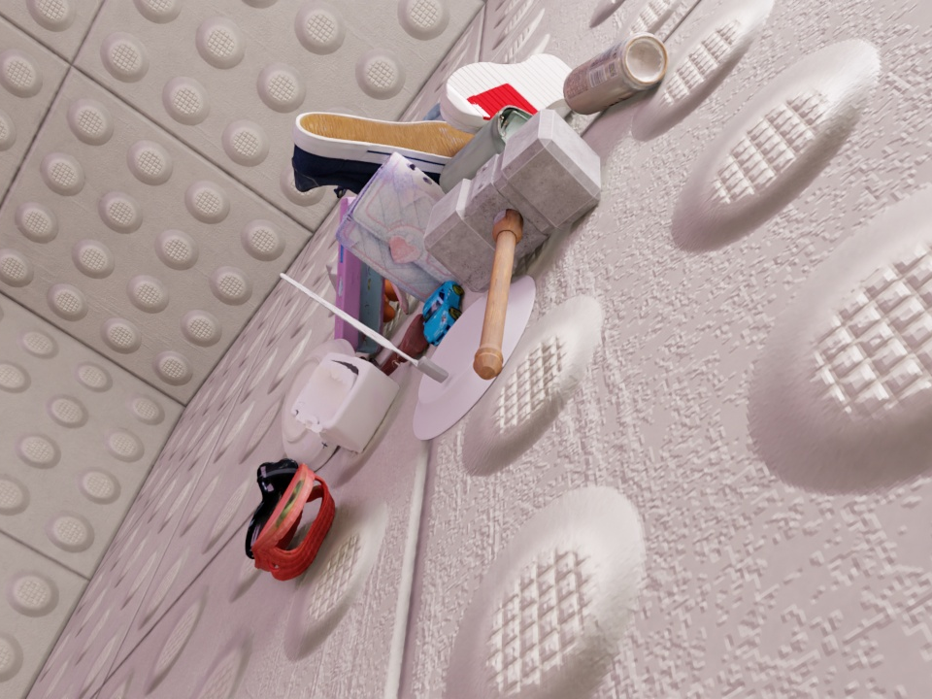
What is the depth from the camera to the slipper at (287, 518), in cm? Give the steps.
Opposite edges: (288, 459), (288, 580)
True size parallel to the image plane ≈ 12.6 cm
Apparent size = 580 − 459 = 121 px
Focal length ≈ 890 px
Depth = focal length × true size ÷ apparent size = 890 × 12.6 ÷ 121 = 92.7 cm
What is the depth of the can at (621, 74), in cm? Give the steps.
Opposite edges: (564, 101), (665, 50)
True size parallel to the image plane ≈ 11.5 cm
Apparent size = √((665 − 564)² + (101 − 50)²) = 113 px
Depth = focal length × true size ÷ apparent size = 890 × 11.5 ÷ 113 = 90.6 cm
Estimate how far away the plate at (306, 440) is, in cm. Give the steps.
Opposite edges: (328, 341), (301, 463)
True size parallel to the image plane ≈ 16.3 cm
Apparent size = √((328 − 301)² + (463 − 341)²) = 125 px
Depth = focal length × true size ÷ apparent size = 890 × 16.3 ÷ 125 = 116.1 cm
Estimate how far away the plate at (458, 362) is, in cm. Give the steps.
Opposite edges: (528, 275), (414, 435)
True size parallel to the image plane ≈ 18.9 cm
Apparent size = √((528 − 414)² + (435 − 275)²) = 196 px
Depth = focal length × true size ÷ apparent size = 890 × 18.9 ÷ 196 = 85.8 cm
